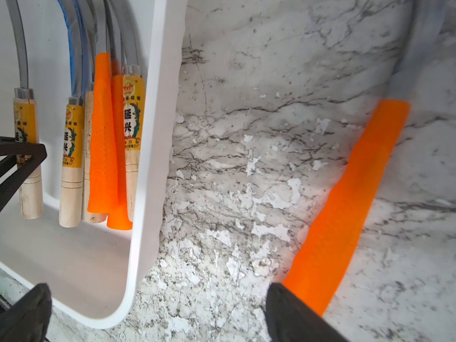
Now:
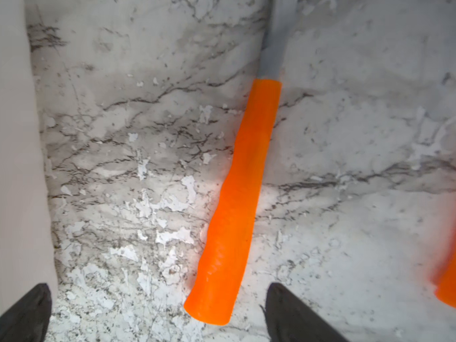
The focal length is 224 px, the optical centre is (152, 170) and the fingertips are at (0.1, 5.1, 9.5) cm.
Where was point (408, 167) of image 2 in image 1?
out of view
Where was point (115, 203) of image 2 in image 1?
[220, 191]
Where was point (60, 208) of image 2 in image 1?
[172, 188]
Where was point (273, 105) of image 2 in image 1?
[398, 125]
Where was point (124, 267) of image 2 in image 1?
[217, 249]
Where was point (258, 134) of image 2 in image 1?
[378, 148]
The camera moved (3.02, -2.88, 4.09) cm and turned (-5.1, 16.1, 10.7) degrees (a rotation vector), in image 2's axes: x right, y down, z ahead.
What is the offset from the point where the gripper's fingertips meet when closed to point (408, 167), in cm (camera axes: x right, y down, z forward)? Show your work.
Same point in image 1: out of view, so can't triangulate
Depth ≈ 12.2 cm
Right of the camera = (x - centre x) * depth / focal length = (408 - 152) * 12.2 / 224 = 13.9 cm
Down from the camera = (y - centre y) * depth / focal length = (167 - 170) * 12.2 / 224 = -0.2 cm
From the fingertips = (right, down, depth) - fingertips = (13.9, -0.2, 12.2) - (0.1, 5.1, 9.5) = (13.8, -5.3, 2.7) cm
Would closing now pinch that exact spot? no
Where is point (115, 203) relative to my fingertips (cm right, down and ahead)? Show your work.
Same point in image 1: (220, 191)
Lens distortion: small
Corrected for the turn = (220, 191) rotated by (5.1, -16.1, -10.7) degrees = (156, 164)
Parallax in x = 156 - 115 = 41 px
Pixels from centre = 156 - 152 = 4 px
Depth = (focal length * move right - pixels from centre * move ahead) / parallax = (224 * 3.02 - 4 * 4.09) / 41 = (676.48 - 16.36) / 41 = 660.12 / 41 = 16.1 cm
Right of the camera ≈ -2.7 cm
Down from the camera ≈ 2.2 cm
From the fingertips = (right, down, depth) - fingertips = (-2.7, 2.2, 16.1) - (0.1, 5.1, 9.5) = (-2.8, -2.9, 6.6) cm
Would closing now pinch that exact spot? no
